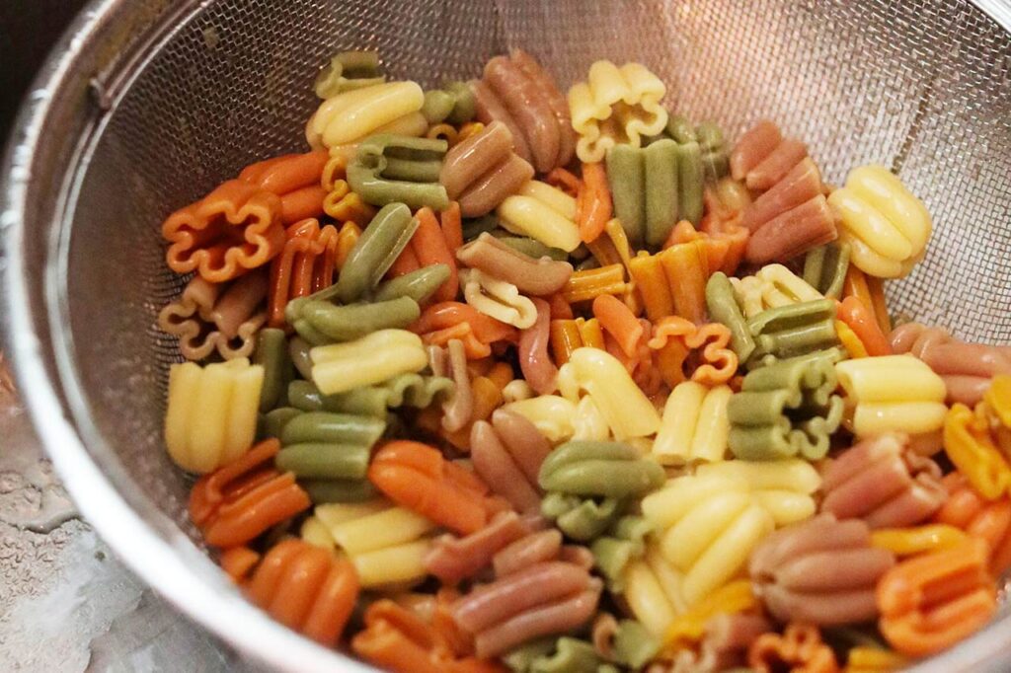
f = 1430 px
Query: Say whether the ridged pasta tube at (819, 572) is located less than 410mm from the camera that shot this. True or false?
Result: true
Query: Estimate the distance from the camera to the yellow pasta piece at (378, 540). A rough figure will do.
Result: 253mm
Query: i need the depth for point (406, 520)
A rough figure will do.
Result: 257mm
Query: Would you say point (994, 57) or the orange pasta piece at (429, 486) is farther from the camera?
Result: point (994, 57)
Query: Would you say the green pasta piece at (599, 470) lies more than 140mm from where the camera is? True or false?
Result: true
